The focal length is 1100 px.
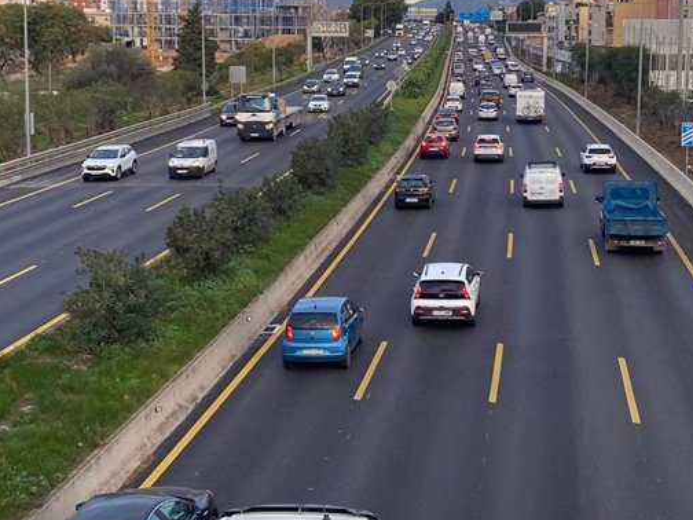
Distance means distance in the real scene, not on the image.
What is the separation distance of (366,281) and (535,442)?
39.5 ft

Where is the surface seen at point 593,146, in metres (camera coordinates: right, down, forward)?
(11.51, -5.30, 50.73)

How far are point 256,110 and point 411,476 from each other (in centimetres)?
4610

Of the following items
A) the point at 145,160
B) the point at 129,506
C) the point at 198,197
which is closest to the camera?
the point at 129,506

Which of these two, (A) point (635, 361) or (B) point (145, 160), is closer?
(A) point (635, 361)

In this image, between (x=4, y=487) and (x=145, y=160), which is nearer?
(x=4, y=487)

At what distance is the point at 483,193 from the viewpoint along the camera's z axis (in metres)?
43.2

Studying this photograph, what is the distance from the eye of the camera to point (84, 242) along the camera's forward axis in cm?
3297

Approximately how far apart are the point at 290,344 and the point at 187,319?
7.79ft

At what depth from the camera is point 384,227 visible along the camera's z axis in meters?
36.8

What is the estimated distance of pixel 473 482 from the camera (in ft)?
52.8

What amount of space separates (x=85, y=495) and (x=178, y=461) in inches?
83.0

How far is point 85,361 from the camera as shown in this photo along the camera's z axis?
20663 millimetres

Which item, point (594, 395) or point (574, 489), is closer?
point (574, 489)

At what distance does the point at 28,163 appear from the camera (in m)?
48.0

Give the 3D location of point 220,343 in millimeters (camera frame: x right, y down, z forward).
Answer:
(-2443, 1575, 21784)

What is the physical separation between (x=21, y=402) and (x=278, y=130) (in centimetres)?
4330

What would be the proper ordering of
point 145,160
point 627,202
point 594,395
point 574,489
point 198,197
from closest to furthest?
1. point 574,489
2. point 594,395
3. point 627,202
4. point 198,197
5. point 145,160

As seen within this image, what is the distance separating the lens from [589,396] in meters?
19.7

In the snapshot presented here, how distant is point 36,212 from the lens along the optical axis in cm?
3875

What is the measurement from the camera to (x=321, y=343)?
21473 millimetres

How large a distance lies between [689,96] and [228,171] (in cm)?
2970

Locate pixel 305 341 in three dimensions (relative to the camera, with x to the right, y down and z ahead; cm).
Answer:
(-77, 153, 2154)
